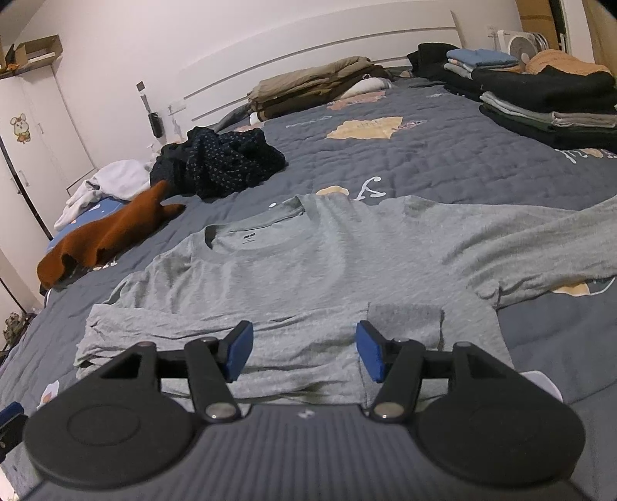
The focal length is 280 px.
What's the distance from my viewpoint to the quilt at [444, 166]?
16.3 in

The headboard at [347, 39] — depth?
48.1 in

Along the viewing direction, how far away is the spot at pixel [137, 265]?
18.8 in

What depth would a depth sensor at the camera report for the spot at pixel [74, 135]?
64.8 in

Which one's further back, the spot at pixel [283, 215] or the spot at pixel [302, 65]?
The spot at pixel [302, 65]

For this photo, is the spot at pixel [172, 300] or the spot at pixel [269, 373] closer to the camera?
The spot at pixel [269, 373]

